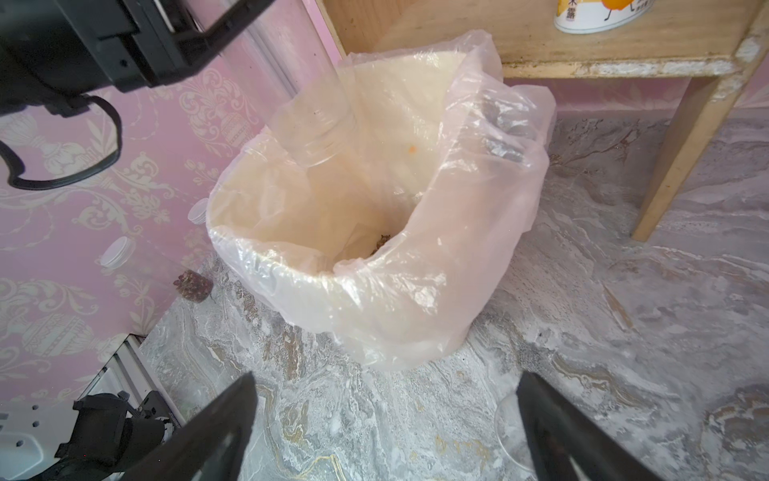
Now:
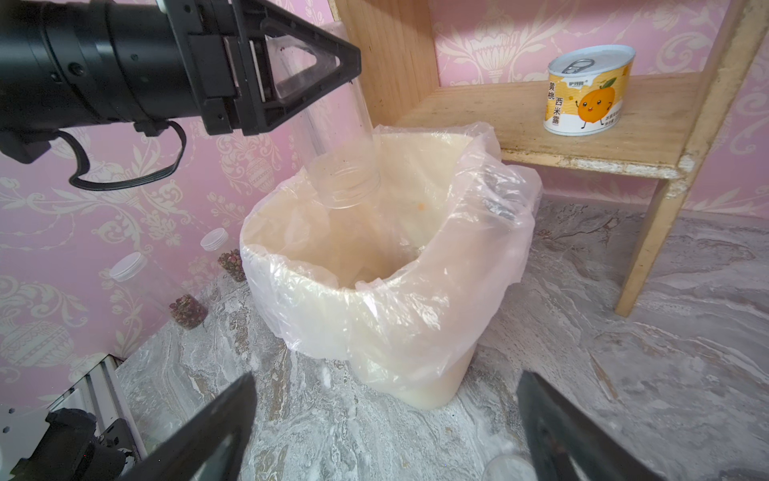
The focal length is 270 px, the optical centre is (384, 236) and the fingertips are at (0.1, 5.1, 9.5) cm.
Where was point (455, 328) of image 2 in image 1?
[455, 305]
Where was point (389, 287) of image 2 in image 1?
[371, 269]
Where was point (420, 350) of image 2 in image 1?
[417, 335]
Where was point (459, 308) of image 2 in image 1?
[459, 283]
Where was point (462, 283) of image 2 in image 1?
[461, 253]
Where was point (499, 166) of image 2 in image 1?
[501, 89]
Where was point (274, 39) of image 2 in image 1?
out of view
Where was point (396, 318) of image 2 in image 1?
[383, 306]
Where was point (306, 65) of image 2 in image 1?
out of view
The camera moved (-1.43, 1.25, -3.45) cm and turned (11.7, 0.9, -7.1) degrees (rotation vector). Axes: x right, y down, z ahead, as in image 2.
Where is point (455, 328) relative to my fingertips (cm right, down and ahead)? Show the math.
Match in image 1: (455, 305)
Lens distortion: small
Corrected for the turn = (455, 305) rotated by (-11.7, -0.9, 7.1) degrees = (443, 376)
Shift in y = 376 - 328 = 48 px
Pixels from centre = 376 - 236 = 140 px
Depth = (focal length * move down - pixels from centre * move ahead) / shift = (270 * 1.25 - 140 * (-3.45)) / 48 = (337.5 - (-483)) / 48 = 820.5 / 48 = 17.1 cm
Right of the camera ≈ 4.5 cm
Down from the camera ≈ 5.5 cm
Offset = (right, down, depth) - fingertips = (4.5, 5.5, 17.1) - (0.1, 5.1, 9.5) = (4.4, 0.4, 7.6) cm
Between the fingers? no
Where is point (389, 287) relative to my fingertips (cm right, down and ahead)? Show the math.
Match in image 1: (371, 269)
Lens distortion: small
Corrected for the turn = (371, 269) rotated by (-11.7, -0.9, 7.1) degrees = (358, 325)
Shift in y = 325 - 287 = 38 px
Pixels from centre = 325 - 236 = 89 px
Depth = (focal length * move down - pixels from centre * move ahead) / shift = (270 * 1.25 - 89 * (-3.45)) / 38 = (337.5 - (-307.05)) / 38 = 644.55 / 38 = 17.0 cm
Right of the camera ≈ 0.3 cm
Down from the camera ≈ 3.0 cm
Offset = (right, down, depth) - fingertips = (0.3, 3.0, 17.0) - (0.1, 5.1, 9.5) = (0.2, -2.1, 7.5) cm
Between the fingers? no
